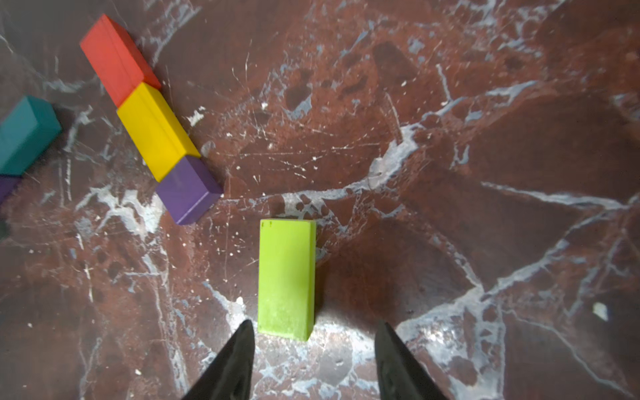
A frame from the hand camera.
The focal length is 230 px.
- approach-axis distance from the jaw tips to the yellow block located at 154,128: 0.09 metres.
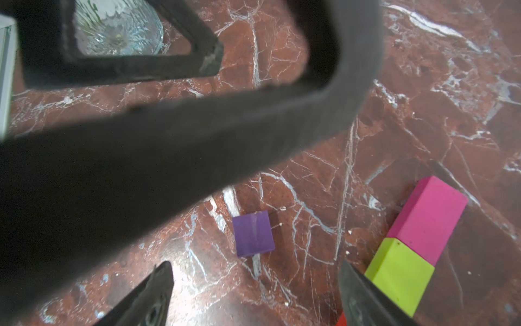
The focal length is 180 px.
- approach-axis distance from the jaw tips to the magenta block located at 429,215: 0.05 metres.
